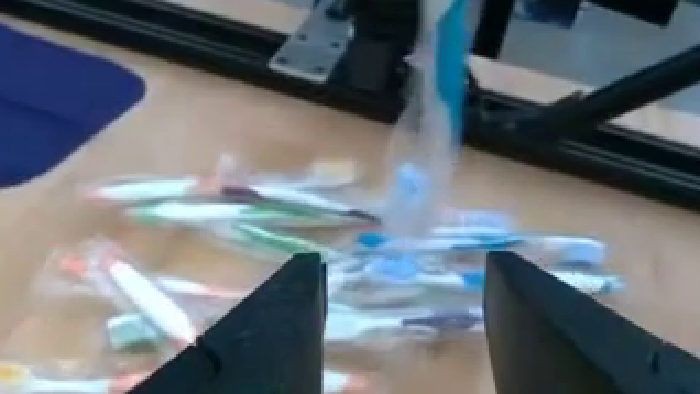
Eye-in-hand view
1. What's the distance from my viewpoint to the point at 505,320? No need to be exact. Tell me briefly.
The point at 505,320 sits 10 cm from the camera.
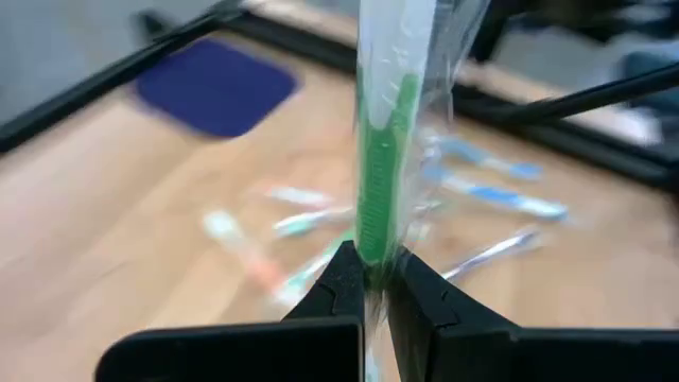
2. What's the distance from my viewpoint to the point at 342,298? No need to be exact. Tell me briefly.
The point at 342,298 sits 7 cm from the camera.
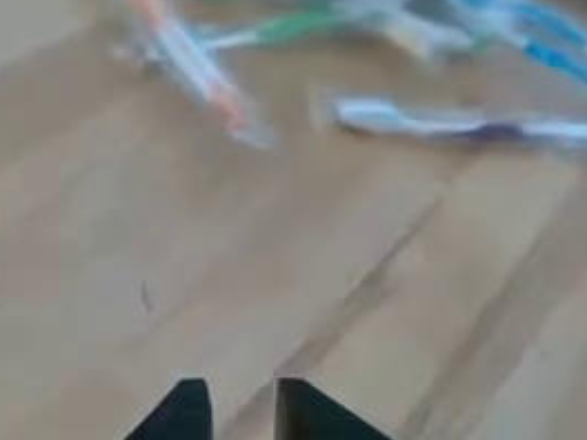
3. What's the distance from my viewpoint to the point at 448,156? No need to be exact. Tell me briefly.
The point at 448,156 sits 39 cm from the camera.
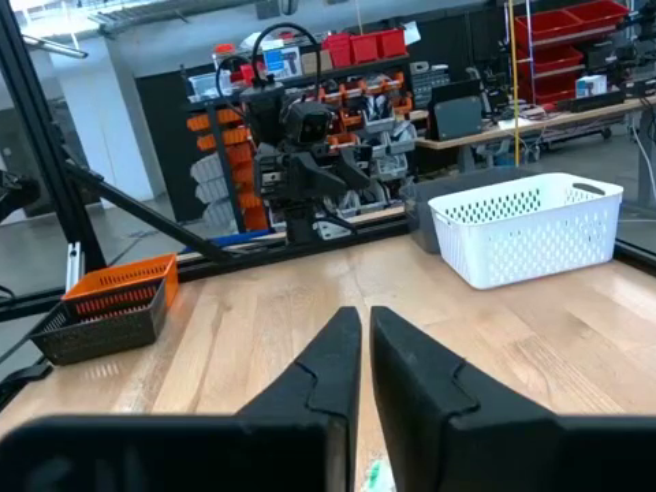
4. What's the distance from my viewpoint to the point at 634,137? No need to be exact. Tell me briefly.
The point at 634,137 sits 261 cm from the camera.
